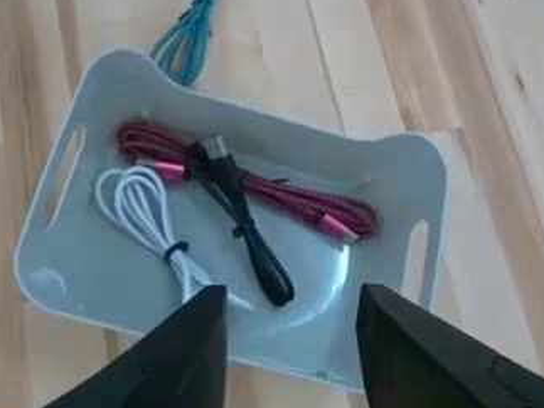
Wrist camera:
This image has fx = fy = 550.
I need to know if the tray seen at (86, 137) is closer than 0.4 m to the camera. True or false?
True
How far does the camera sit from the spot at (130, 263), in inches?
12.8 in.
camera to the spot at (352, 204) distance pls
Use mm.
345 mm, roughly.
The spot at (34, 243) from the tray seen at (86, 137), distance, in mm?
Roughly 68 mm.
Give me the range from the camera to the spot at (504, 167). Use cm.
The camera is 39.6 cm from the spot at (504, 167).
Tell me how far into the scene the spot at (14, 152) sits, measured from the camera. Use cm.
33.4 cm.
